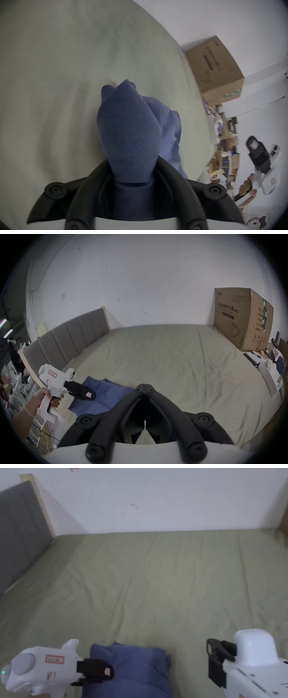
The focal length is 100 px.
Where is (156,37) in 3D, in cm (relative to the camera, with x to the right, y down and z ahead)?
(7.1, -39.9, 41.4)

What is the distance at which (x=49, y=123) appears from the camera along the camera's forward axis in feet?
0.267

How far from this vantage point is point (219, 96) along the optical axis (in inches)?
35.66

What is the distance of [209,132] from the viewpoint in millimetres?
814

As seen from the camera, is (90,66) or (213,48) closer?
(90,66)

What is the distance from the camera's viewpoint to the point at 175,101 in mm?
338

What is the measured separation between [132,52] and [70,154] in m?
0.260

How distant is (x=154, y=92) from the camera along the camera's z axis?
0.256 meters

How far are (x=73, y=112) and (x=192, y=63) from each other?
1.206m

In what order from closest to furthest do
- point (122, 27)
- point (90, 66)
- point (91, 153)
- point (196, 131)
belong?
point (91, 153), point (90, 66), point (122, 27), point (196, 131)

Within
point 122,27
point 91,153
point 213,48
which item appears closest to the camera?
point 91,153

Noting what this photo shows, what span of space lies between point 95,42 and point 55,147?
0.634ft

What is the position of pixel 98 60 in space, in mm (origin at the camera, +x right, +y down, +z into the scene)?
(-80, -95, 149)

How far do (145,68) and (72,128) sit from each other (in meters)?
0.226

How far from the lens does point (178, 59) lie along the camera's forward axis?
602 millimetres

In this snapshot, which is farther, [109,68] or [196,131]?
[196,131]

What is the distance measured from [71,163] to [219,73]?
113.6 cm

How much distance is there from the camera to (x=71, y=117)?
0.345 ft

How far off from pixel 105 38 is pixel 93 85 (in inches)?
5.11

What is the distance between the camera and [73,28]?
0.364 feet

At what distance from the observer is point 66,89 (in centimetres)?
10.4

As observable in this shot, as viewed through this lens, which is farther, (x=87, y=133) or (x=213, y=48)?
(x=213, y=48)

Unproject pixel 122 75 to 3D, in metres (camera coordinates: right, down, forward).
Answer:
(-0.042, -0.076, 0.185)
